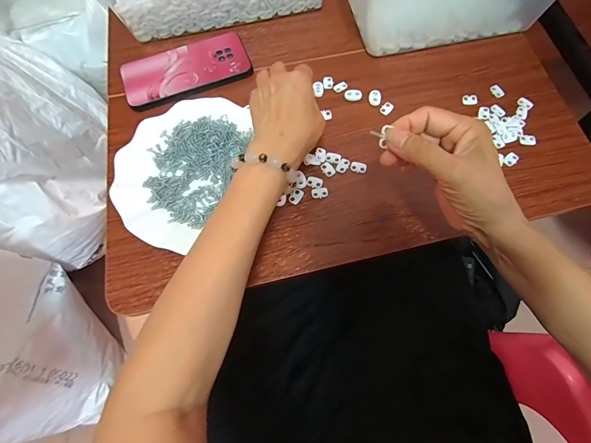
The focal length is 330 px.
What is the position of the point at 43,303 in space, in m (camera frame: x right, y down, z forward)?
(-0.471, 0.152, 0.691)

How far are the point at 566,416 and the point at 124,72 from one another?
0.669 meters

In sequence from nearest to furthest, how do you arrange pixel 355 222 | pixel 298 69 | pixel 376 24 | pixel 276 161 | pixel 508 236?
pixel 508 236
pixel 276 161
pixel 298 69
pixel 355 222
pixel 376 24

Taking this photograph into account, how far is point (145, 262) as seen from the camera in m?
0.379

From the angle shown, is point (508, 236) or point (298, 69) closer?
point (508, 236)

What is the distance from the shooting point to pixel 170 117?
1.348 feet

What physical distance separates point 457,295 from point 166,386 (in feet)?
1.472

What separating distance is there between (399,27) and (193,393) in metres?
0.477

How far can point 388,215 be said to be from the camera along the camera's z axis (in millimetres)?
373

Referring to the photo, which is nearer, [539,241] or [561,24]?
[539,241]

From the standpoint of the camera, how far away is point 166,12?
0.442 meters

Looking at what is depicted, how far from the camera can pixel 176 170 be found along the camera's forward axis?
1.320ft

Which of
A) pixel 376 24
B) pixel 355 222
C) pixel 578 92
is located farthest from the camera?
pixel 578 92

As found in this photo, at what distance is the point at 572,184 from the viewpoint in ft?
1.174

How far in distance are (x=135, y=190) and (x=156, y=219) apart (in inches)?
1.77

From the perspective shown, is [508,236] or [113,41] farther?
[113,41]

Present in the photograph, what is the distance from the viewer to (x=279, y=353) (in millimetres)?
476

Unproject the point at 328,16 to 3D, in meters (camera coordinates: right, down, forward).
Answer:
(0.050, -0.305, 0.472)

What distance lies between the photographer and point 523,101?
398 mm

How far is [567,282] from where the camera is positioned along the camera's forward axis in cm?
26.5

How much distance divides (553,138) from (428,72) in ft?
0.591

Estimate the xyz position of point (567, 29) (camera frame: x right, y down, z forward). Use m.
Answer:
(0.439, -0.311, 0.477)

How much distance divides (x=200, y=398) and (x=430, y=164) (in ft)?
0.771
